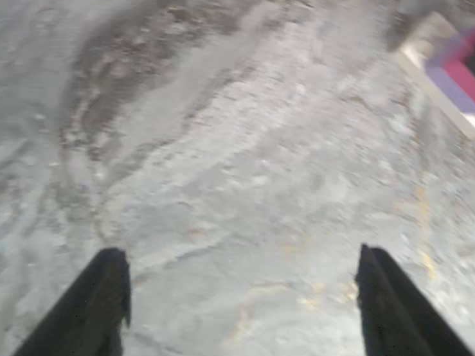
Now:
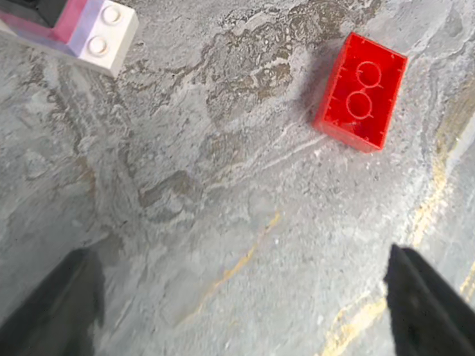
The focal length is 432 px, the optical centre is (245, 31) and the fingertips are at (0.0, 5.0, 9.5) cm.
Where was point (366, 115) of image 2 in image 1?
out of view
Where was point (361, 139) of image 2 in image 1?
out of view
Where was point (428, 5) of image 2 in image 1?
out of view
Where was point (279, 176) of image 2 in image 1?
out of view
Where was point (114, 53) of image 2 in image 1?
out of view
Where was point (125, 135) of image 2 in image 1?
[460, 188]
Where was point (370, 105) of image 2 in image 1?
out of view
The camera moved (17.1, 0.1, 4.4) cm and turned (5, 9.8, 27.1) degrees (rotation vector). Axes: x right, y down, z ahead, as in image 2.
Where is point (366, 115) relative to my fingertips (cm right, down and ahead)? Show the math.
In image 1: out of view, so can't triangulate
Depth ≈ 21.2 cm
Right of the camera ≈ 6.0 cm
Down from the camera ≈ 3.8 cm
Offset = (right, down, depth) − fingertips = (6.0, 3.8, 21.2) − (0.0, 5.0, 9.5) = (6.0, -1.2, 11.7) cm
Would the fingertips close on that exact spot? no
